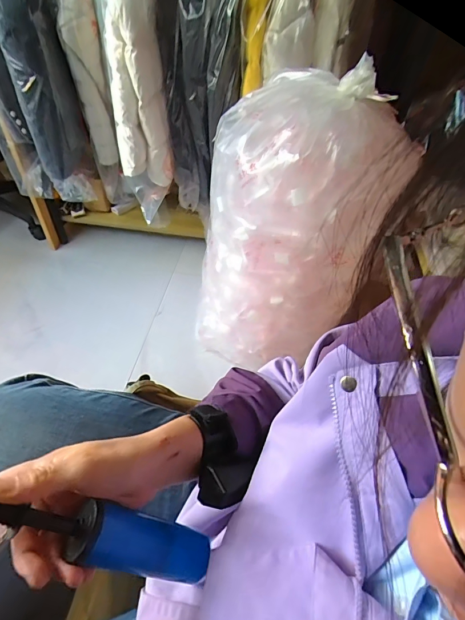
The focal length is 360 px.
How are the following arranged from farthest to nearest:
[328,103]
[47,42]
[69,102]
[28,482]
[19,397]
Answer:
1. [69,102]
2. [47,42]
3. [328,103]
4. [19,397]
5. [28,482]

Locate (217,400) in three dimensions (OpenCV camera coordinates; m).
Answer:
(-0.016, 0.093, 0.375)

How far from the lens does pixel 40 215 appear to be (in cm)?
144.6

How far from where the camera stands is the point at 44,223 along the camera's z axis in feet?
4.882

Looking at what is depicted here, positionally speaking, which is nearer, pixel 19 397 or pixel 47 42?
pixel 19 397

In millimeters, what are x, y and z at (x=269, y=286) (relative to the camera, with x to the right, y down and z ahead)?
(86, -54, 835)

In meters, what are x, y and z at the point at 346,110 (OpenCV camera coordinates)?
(0.203, -0.355, 0.649)

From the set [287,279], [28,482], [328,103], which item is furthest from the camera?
[287,279]

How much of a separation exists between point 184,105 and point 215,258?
1.526 feet

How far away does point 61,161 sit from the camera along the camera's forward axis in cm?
115.2

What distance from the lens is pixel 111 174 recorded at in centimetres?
126.3

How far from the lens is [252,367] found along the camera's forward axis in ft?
3.454

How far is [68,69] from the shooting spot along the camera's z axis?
3.328 feet

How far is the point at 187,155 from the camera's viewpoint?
1.120 meters

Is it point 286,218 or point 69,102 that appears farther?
point 69,102

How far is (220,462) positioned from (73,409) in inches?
9.20

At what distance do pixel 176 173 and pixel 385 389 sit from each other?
113.1cm

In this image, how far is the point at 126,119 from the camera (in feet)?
3.300

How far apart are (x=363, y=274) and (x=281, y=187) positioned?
279 mm

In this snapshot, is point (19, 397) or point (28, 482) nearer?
point (28, 482)

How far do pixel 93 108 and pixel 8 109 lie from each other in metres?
0.260

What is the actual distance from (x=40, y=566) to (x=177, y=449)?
0.121 m

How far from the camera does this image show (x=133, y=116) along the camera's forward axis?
3.286 feet
